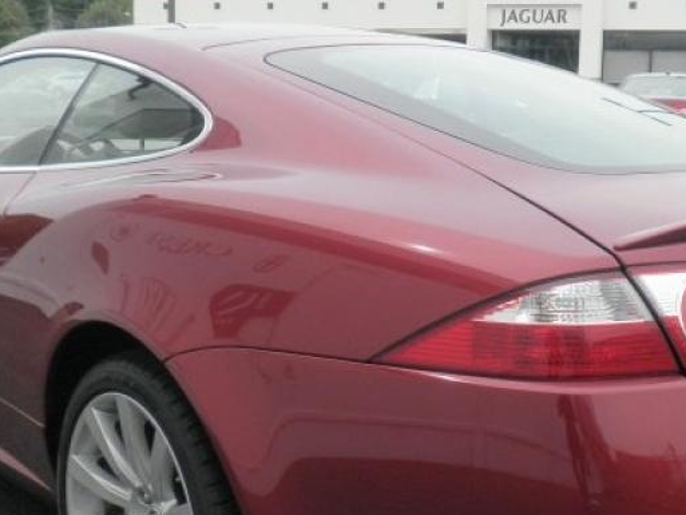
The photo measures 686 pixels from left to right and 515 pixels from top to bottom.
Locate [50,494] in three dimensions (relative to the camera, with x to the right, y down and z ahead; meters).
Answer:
(-0.71, 0.58, 2.92)

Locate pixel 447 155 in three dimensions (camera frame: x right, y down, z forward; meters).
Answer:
(0.21, -0.20, 2.38)

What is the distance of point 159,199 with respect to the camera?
2.55m

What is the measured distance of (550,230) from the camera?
2.07 meters

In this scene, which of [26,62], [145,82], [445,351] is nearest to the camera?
[445,351]

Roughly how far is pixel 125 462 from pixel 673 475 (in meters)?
1.20

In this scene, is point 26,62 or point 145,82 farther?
point 26,62

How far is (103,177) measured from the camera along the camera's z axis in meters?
2.83

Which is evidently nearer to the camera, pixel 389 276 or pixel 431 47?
pixel 389 276

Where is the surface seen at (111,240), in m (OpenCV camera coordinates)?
(-0.50, -0.04, 2.61)

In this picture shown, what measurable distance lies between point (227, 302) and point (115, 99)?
966mm

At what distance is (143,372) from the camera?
2474 millimetres

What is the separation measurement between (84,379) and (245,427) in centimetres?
60

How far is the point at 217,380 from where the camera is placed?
7.43ft

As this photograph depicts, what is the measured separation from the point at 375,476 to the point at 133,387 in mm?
665

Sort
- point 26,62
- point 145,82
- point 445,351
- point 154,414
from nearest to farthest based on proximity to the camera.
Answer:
point 445,351 < point 154,414 < point 145,82 < point 26,62

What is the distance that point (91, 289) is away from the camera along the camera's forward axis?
8.56 feet

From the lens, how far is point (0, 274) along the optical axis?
2.97m

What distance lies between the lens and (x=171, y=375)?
237cm

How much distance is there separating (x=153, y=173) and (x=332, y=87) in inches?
17.6

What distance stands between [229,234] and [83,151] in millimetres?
841

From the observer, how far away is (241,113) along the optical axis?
2.70 metres

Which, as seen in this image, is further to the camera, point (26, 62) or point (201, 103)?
point (26, 62)
